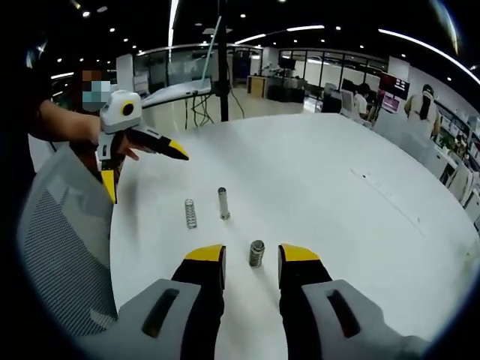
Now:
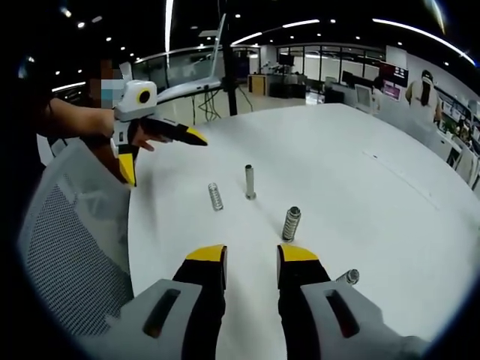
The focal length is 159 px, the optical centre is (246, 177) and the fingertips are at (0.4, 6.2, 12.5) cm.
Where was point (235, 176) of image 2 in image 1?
[213, 193]
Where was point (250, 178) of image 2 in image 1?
[223, 201]
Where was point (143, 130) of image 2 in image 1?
[128, 140]
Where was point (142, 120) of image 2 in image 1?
[126, 131]
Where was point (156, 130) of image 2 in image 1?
[140, 141]
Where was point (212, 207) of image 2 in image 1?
[186, 225]
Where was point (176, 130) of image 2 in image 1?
[159, 142]
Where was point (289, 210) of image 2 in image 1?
[252, 243]
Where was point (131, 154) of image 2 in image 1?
[112, 170]
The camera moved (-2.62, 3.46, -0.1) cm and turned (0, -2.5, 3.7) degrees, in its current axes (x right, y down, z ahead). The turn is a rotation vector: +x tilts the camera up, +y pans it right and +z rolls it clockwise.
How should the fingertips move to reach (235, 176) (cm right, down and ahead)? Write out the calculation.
In image 1: (213, 193)
Lens distortion: small
With the camera's turn undone = (213, 193) rotated by (0, 2.5, -3.7) degrees = (221, 195)
Parallax in y = 195 - 176 = 19 px
Pixels from centre = 195 - 177 = 18 px
Depth = (focal length × move down - pixels from centre × move ahead) / parallax = (159 × 3.46 - 18 × (-0.1)) / 19 = (550.14 - (-1.8)) / 19 = 551.94 / 19 = 29.0 cm
Right of the camera = (x - centre x) × depth / focal length = (235 - 246) × 29.0 / 159 = -2.0 cm
Down from the camera = (y - centre y) × depth / focal length = (176 - 177) × 29.0 / 159 = -0.2 cm
Offset = (right, down, depth) - fingertips = (-2.0, -0.2, 29.0) - (0.4, 6.2, 12.5) = (-2.4, -6.4, 16.5) cm
Is that point where the fingertips would close? no
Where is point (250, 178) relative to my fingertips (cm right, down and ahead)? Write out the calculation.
In image 1: (223, 201)
Lens distortion: small
With the camera's turn undone = (223, 201) rotated by (0, 2.5, -3.7) degrees = (232, 202)
Parallax in y = 202 - 178 = 24 px
Pixels from centre = 202 - 177 = 25 px
Depth = (focal length × move down - pixels from centre × move ahead) / parallax = (159 × 3.46 - 25 × (-0.1)) / 24 = (550.14 - (-2.5)) / 24 = 552.64 / 24 = 23.0 cm
Right of the camera = (x - centre x) × depth / focal length = (250 - 246) × 23.0 / 159 = 0.6 cm
Down from the camera = (y - centre y) × depth / focal length = (178 - 177) × 23.0 / 159 = 0.1 cm
Offset = (right, down, depth) - fingertips = (0.6, 0.1, 23.0) - (0.4, 6.2, 12.5) = (0.2, -6.1, 10.5) cm
Is that point where the fingertips would close? no
